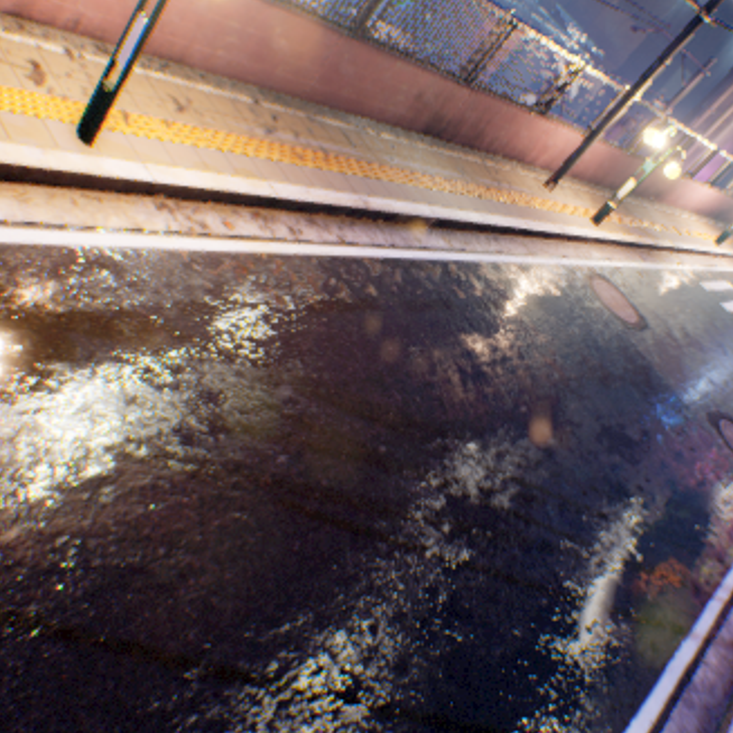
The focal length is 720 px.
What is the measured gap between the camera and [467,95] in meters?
10.9

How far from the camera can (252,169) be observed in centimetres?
735

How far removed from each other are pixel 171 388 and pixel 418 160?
6505mm

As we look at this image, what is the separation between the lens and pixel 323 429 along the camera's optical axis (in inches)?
226

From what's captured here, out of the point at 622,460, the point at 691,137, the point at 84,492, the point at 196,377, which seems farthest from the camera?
the point at 691,137

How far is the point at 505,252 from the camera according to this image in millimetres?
10627

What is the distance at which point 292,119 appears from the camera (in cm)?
873

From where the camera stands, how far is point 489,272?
978 cm

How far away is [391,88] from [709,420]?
23.6 ft

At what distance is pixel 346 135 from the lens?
941cm

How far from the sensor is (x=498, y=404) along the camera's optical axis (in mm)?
7539

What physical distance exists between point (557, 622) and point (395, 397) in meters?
2.32

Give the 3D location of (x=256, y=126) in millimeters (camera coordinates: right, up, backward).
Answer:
(-1170, 2690, -8048)

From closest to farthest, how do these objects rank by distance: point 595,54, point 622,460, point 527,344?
1. point 622,460
2. point 527,344
3. point 595,54

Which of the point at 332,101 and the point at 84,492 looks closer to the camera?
the point at 84,492

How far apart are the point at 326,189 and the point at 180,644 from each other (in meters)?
5.28

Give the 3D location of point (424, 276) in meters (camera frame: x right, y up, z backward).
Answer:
(0.74, 1.10, -8.51)

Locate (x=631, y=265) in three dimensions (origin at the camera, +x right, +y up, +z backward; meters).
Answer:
(5.70, 2.19, -14.60)

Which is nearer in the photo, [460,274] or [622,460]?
[622,460]

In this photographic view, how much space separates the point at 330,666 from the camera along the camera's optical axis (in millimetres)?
4430

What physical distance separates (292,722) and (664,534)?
5.22m

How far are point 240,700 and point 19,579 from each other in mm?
1259

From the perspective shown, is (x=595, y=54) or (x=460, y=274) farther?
(x=595, y=54)
